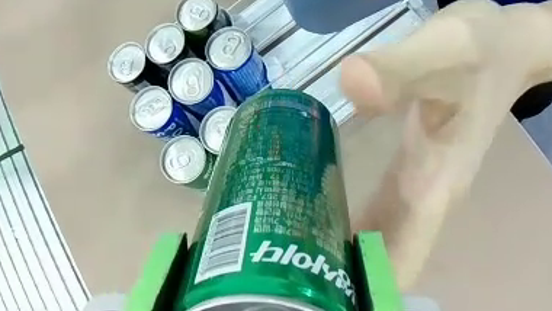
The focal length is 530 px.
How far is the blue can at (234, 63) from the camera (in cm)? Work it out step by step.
True size ~ 4.8 cm
Edge pixels: (218, 74), (255, 50)
Size in pixels = sqrt((255 - 218)**2 + (74 - 50)**2) = 44 px
Distance = focal length * true size / size in pixels = 530 * 4.8 / 44 = 57.8 cm
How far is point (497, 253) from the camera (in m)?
0.551
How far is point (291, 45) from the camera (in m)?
0.727
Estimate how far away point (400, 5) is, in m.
0.674
